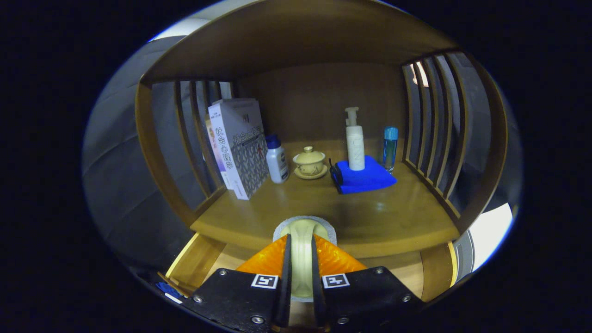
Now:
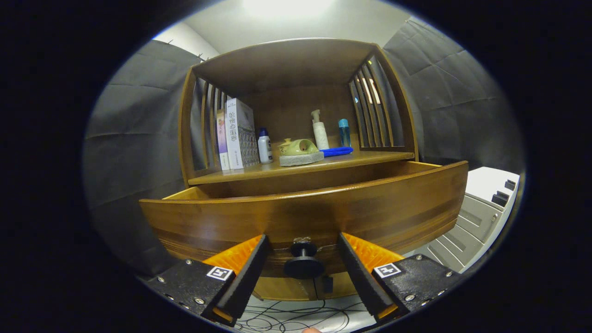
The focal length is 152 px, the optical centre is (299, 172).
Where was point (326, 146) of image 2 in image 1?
[361, 163]
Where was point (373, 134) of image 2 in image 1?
[426, 161]
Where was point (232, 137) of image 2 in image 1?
[227, 164]
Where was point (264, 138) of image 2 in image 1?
[275, 153]
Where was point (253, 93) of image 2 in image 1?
[260, 73]
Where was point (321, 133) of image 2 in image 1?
[357, 144]
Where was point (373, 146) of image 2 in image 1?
[419, 172]
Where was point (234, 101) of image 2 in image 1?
[218, 107]
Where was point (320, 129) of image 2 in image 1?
[356, 138]
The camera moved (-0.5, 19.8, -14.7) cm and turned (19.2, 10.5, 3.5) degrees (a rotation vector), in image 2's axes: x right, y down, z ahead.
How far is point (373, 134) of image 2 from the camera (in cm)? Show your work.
Same point in image 1: (426, 161)
Lens distortion: too large to triangulate
Depth ≈ 45.7 cm
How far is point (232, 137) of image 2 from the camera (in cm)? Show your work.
Same point in image 1: (227, 164)
Lens distortion: too large to triangulate
Depth ≈ 39.6 cm
